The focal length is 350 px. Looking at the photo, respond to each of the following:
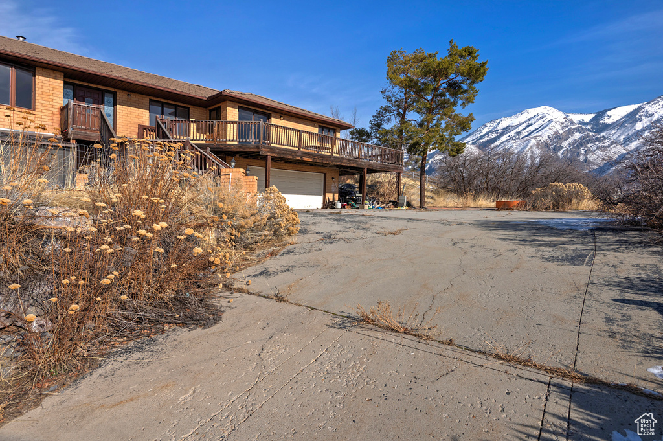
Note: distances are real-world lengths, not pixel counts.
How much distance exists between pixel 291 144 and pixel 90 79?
28.2 ft

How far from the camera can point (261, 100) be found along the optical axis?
1925 cm

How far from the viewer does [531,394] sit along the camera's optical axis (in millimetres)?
2160

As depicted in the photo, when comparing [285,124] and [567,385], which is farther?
[285,124]

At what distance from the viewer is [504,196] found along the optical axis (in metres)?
23.3

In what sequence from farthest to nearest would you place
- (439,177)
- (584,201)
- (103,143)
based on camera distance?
(439,177), (584,201), (103,143)

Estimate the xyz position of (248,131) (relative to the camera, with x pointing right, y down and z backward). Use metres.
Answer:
(-3.73, -4.01, -15.73)

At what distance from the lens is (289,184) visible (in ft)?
65.4

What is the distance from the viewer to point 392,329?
311 cm

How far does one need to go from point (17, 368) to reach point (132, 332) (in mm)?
798

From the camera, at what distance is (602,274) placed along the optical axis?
394cm

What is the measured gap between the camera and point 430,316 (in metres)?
3.29

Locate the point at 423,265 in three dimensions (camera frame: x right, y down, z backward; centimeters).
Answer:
(127, 63, -481)

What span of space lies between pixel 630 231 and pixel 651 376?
4.95m

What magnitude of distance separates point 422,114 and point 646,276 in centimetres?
2152

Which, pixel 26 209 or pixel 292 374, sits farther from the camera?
pixel 26 209

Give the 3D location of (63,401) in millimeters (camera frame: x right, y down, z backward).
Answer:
(-1793, 1207, -2326)

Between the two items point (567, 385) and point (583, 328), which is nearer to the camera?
point (567, 385)

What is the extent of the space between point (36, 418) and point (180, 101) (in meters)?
17.4

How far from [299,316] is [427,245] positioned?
330 centimetres

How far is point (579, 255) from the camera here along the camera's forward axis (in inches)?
186

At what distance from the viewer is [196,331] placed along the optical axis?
131 inches

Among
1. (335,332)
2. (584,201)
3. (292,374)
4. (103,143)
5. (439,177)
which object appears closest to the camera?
(292,374)
